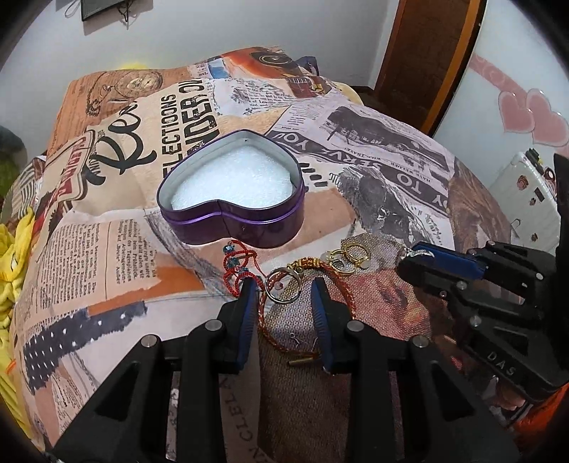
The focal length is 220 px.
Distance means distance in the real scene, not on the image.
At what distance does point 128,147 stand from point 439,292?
1.063 ft

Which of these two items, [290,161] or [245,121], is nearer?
[290,161]

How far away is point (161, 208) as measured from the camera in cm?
12.1

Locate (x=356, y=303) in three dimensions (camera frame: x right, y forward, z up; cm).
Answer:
(4.2, 12.0, -4.4)

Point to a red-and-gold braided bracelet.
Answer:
(341, 285)

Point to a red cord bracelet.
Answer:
(240, 265)

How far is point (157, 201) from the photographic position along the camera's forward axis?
0.12m

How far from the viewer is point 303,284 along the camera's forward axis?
13.0 cm

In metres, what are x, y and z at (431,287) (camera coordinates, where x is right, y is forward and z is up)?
(0.087, 0.106, -0.035)

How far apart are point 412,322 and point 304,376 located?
0.241 feet

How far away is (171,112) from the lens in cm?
23.6

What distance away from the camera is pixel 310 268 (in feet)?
0.45

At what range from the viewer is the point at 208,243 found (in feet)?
0.47

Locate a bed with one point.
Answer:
(117, 256)

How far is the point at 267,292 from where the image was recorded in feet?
0.41

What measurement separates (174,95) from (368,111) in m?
0.29

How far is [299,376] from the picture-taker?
88 mm

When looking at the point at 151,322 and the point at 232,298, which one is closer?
the point at 151,322

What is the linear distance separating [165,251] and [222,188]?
0.190 ft

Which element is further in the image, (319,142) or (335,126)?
(335,126)

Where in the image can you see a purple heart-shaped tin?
(231, 199)

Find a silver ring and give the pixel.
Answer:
(283, 290)
